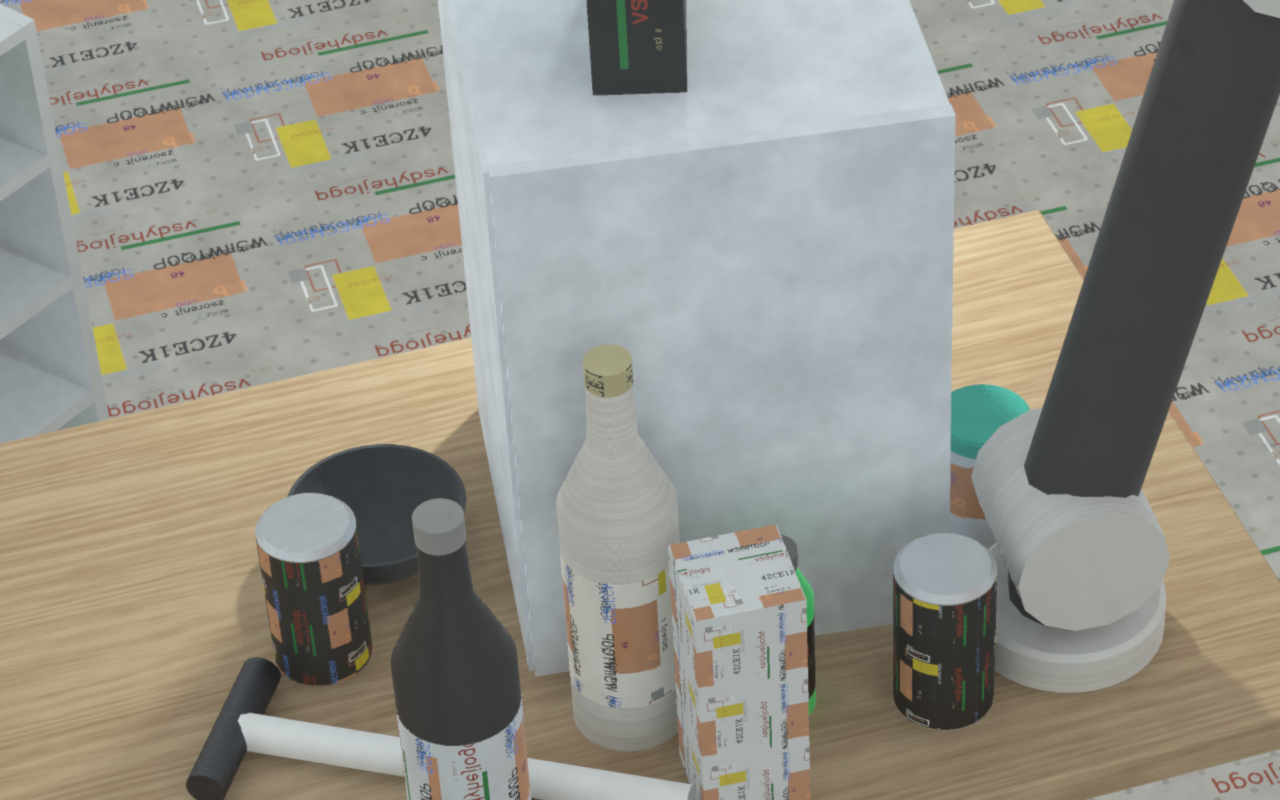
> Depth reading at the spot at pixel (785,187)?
About 2.13 metres
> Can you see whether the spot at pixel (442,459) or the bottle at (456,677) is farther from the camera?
The spot at pixel (442,459)
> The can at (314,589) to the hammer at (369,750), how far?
About 0.11 metres
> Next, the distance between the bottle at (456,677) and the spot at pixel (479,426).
About 0.50 metres
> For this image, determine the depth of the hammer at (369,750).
About 2.28 metres
